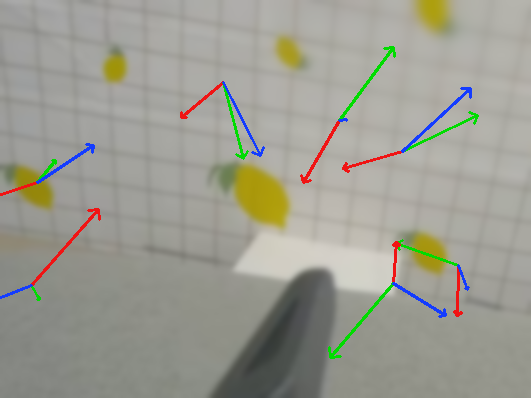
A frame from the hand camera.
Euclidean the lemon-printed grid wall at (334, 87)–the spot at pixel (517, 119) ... 10 in
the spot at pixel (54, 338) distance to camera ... 14 in
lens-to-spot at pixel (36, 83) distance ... 38 in
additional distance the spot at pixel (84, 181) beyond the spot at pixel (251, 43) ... 6 in
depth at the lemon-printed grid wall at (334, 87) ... 34 in
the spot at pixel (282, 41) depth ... 34 in
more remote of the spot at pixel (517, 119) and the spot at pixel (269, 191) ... The spot at pixel (269, 191)
